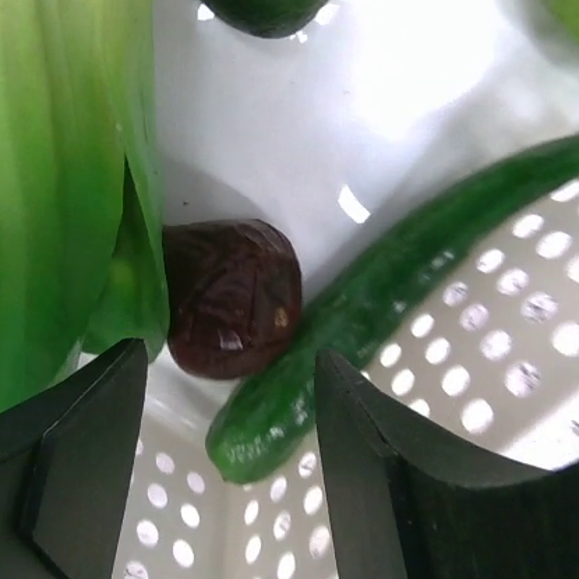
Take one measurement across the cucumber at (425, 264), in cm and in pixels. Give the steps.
Physical span: about 14.7 cm
Opposite edges: (211, 460), (565, 137)
Span in the image = sqrt((565 - 211)^2 + (460 - 137)^2) = 479 px
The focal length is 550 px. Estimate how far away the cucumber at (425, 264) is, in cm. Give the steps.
Depth = focal length * physical span / span in the image = 550 * 14.7 / 479 = 16.9 cm
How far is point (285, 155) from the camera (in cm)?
18.0
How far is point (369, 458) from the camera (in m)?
0.08
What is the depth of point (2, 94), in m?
0.09
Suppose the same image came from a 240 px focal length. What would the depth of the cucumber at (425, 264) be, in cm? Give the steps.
Depth = focal length * physical span / span in the image = 240 * 14.7 / 479 = 7.4 cm
